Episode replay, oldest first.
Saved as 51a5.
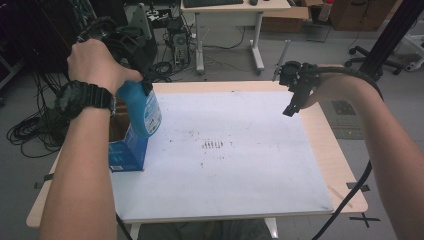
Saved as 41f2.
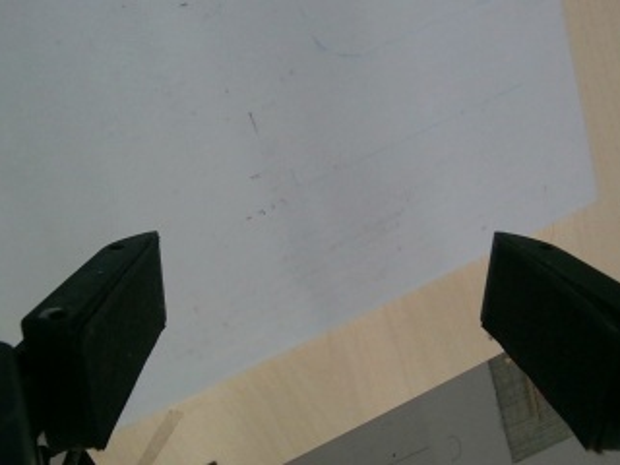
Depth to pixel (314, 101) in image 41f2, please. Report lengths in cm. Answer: About 31.2 cm.
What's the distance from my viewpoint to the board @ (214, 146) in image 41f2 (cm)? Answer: About 30.0 cm.
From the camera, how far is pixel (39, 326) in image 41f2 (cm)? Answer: About 6.3 cm.
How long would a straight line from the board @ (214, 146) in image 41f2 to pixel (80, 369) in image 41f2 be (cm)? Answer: About 25.2 cm.
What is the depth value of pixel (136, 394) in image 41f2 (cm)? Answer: About 33.2 cm.
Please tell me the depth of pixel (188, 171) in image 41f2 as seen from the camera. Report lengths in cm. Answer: About 30.0 cm.
